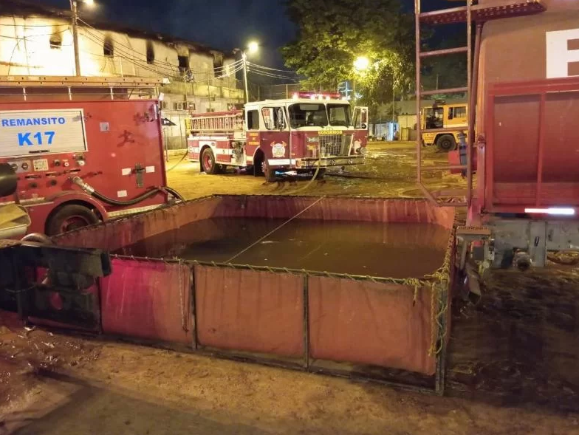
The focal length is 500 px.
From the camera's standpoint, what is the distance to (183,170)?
79.5 ft

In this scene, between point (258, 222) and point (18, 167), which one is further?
point (258, 222)

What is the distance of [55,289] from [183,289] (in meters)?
1.52

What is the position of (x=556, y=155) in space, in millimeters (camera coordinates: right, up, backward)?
(2450, 569, -4564)

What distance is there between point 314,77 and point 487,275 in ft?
89.8

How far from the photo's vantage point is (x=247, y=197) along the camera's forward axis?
10754 millimetres

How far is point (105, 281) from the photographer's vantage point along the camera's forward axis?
17.2 feet

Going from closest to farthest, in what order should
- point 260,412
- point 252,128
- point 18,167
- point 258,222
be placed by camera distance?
point 260,412
point 18,167
point 258,222
point 252,128

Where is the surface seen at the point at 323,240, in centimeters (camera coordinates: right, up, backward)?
(62, -42, -913)

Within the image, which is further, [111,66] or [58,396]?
[111,66]

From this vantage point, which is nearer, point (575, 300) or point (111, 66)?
point (575, 300)

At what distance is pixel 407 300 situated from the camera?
13.7 ft

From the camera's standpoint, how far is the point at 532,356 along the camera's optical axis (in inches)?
183

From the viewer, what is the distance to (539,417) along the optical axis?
371 cm

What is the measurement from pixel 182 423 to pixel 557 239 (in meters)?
3.81

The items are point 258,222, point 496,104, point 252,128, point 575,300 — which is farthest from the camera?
point 252,128

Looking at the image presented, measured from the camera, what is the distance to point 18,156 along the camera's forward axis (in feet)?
26.5

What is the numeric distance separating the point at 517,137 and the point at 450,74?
5395cm

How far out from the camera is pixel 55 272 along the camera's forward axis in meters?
5.22

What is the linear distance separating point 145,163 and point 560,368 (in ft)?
26.3

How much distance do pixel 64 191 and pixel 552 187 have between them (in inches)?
293

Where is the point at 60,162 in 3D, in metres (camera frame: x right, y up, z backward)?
(-3.95, 0.96, -8.58)

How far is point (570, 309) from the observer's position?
5692mm
